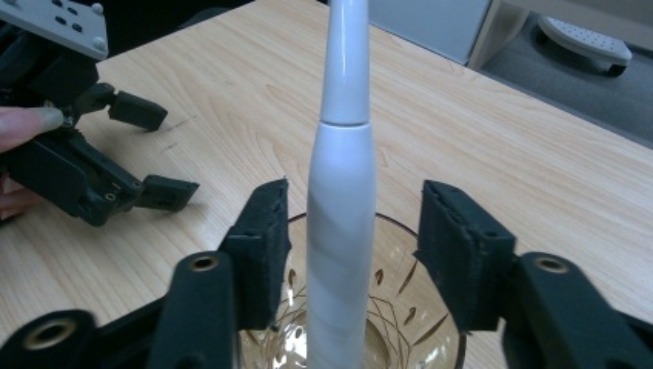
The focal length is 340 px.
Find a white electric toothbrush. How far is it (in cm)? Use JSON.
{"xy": [344, 172], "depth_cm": 8.7}
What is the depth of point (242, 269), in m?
0.07
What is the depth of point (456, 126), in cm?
31.8
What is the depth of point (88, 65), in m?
0.18
